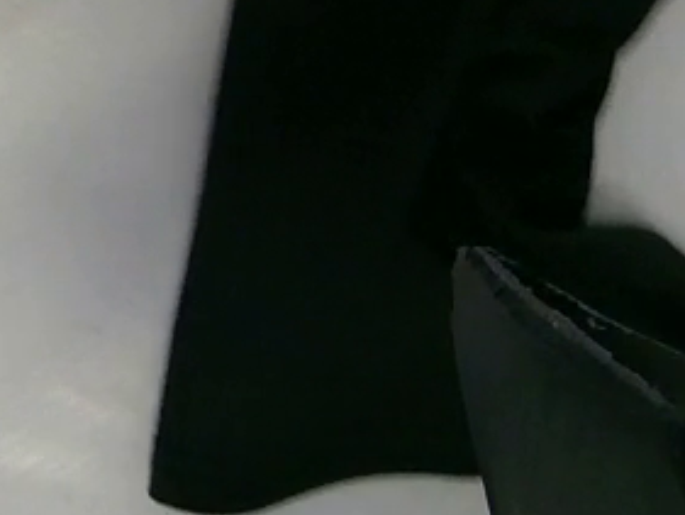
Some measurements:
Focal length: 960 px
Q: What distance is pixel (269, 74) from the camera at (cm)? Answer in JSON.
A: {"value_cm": 30.5}
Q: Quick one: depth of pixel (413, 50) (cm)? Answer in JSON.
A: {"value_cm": 31.0}
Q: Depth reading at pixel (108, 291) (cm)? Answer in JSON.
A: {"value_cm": 31.4}
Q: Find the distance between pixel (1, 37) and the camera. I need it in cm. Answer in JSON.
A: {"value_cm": 28.8}
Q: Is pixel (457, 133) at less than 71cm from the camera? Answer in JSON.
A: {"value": true}
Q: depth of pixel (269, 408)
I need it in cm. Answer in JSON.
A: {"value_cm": 33.0}
